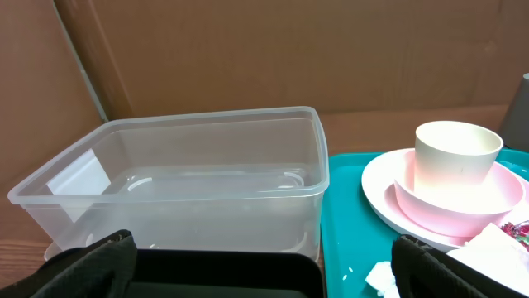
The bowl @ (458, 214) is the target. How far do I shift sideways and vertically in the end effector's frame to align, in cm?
Move the gripper 18.1 centimeters to the right and 9.2 centimeters down.
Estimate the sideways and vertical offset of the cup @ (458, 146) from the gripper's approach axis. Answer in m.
To line the gripper up with the cup @ (458, 146) in its own frame, it should move 0.208 meters to the right and 0.050 meters down.
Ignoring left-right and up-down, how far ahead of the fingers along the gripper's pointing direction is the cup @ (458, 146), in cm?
Something like 18.9 centimeters.
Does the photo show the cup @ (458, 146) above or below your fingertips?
In the photo, the cup @ (458, 146) is above the fingertips.
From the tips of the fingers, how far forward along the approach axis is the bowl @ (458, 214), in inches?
Something like 5.0 inches.
